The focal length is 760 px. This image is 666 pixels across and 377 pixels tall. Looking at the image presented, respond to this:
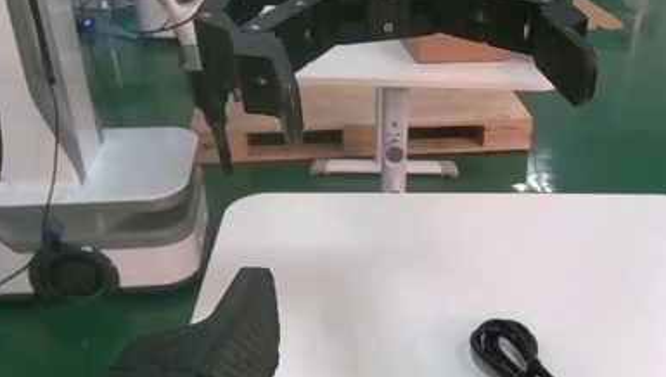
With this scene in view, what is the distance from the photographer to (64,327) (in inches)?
76.00

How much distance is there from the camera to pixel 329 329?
70.9 cm

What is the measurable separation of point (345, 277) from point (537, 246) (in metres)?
0.204

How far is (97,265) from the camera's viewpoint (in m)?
1.918

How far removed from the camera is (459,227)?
2.715 feet

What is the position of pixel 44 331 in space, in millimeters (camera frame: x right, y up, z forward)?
(-674, -345, 1923)

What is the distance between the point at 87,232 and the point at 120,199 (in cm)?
14.0

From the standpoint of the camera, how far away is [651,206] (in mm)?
812

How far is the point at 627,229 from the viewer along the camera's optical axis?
782 millimetres

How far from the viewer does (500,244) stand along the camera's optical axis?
0.789m

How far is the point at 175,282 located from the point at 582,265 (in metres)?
1.418

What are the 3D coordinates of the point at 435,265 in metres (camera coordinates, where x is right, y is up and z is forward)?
(0.106, -0.080, 0.773)

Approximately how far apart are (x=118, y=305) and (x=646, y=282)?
1.536 m

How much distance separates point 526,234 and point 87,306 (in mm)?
1453

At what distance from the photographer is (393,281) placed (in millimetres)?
760

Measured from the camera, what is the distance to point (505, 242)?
2.600 ft

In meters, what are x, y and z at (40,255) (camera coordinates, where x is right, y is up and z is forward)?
(-0.664, -0.160, 1.894)
